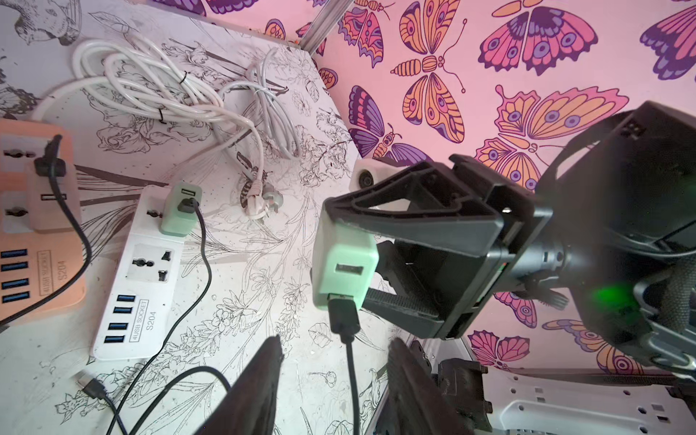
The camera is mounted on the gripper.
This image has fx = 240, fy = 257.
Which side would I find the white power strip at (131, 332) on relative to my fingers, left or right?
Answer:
Left
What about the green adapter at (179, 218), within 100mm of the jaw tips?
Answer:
Nope
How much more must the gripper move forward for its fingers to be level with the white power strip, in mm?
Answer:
85mm
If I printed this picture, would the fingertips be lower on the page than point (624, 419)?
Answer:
Nope
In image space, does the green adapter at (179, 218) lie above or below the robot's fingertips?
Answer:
Above
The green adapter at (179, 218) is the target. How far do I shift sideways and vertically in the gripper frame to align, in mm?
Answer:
149mm to the left, 21mm down
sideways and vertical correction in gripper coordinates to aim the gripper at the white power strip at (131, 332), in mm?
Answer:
181mm to the left, 98mm down
